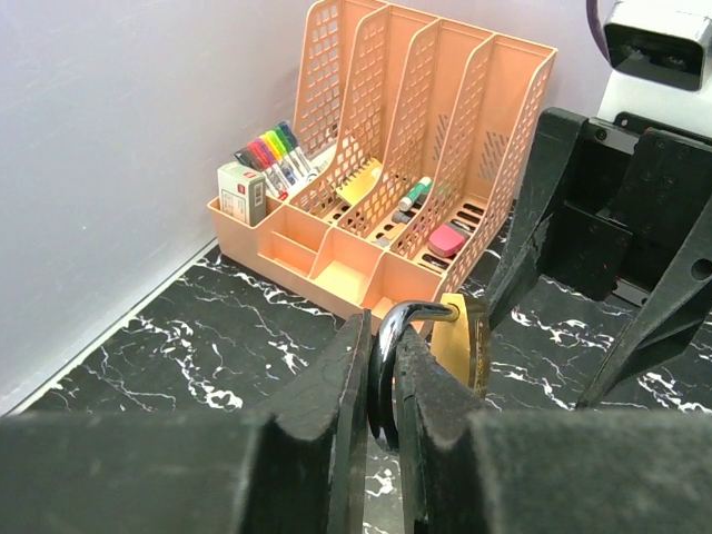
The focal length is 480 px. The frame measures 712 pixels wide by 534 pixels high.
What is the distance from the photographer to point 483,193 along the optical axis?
2.537 feet

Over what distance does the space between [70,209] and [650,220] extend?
21.94 inches

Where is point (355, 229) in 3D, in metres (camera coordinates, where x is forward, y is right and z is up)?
(0.712, 0.001, 0.055)

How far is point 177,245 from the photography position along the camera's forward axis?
0.695 m

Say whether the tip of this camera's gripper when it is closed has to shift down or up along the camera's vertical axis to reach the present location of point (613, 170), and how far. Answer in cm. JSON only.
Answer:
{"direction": "up", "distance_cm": 6.7}

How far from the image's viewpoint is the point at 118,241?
2.004 feet

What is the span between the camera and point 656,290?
196mm

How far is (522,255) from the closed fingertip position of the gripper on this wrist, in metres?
0.113

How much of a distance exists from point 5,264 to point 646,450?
60.4cm

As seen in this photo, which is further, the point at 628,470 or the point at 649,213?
the point at 649,213

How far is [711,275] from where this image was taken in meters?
0.188

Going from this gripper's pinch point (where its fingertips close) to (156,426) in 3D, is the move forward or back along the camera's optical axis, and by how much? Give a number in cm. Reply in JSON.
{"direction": "back", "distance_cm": 11.5}

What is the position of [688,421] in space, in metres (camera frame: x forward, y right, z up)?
(0.032, 0.023, -0.011)

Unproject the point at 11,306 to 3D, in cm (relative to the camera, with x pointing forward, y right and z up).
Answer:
(52.8, -36.2, -4.2)

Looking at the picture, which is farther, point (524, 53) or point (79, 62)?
point (524, 53)

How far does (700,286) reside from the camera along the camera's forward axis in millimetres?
189

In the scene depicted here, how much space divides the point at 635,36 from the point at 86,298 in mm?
617

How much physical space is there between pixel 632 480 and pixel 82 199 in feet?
2.032

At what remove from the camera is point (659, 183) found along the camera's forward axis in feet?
0.693

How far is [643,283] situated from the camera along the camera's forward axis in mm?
240

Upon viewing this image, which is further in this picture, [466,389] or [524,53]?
[524,53]

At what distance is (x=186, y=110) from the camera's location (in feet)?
2.058

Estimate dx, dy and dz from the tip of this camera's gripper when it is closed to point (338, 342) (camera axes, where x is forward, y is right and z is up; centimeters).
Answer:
(-2.7, -1.2, 0.0)

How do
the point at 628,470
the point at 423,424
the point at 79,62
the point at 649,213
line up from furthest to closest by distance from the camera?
1. the point at 79,62
2. the point at 649,213
3. the point at 423,424
4. the point at 628,470

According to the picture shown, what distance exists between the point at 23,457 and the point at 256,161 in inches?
27.26

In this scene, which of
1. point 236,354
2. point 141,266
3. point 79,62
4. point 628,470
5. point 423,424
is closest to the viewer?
point 628,470

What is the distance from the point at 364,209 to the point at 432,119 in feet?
0.607
